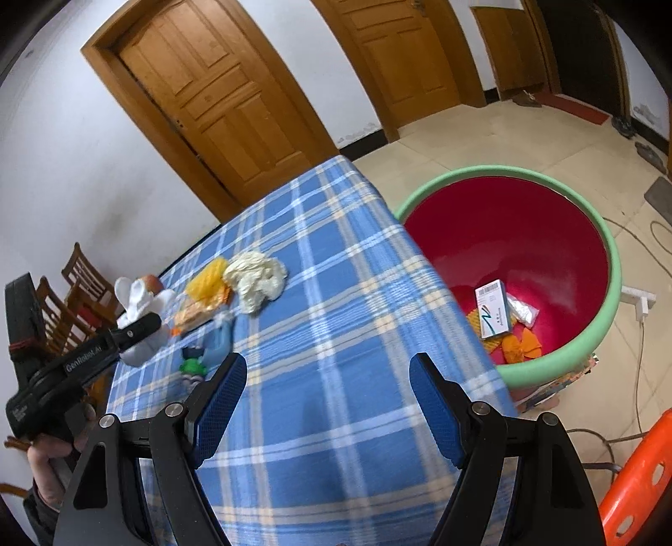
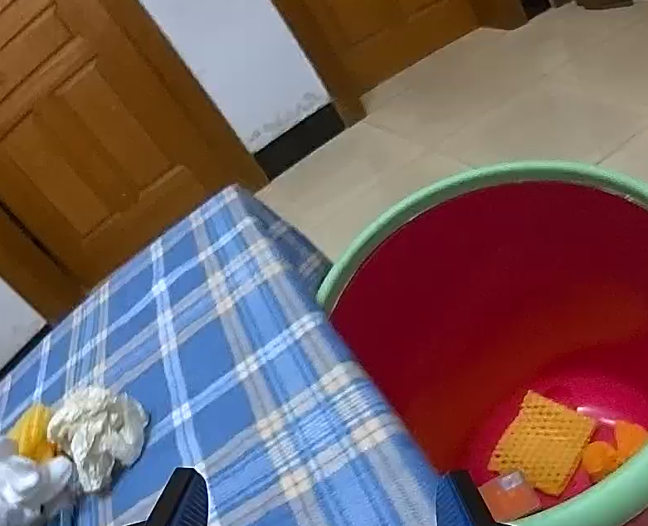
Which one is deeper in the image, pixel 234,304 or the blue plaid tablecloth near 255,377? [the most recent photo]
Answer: pixel 234,304
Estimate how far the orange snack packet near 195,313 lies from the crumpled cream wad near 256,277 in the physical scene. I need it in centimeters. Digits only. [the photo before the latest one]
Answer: 10.6
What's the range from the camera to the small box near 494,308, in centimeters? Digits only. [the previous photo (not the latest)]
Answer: 34.7
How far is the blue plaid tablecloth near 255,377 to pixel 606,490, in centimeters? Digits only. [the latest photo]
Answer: 18.2
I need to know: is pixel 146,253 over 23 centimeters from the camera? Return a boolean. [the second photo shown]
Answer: True
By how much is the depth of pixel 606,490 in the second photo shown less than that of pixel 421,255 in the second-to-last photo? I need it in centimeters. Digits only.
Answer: 4.9
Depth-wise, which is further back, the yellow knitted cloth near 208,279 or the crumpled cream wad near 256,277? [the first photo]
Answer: yellow knitted cloth
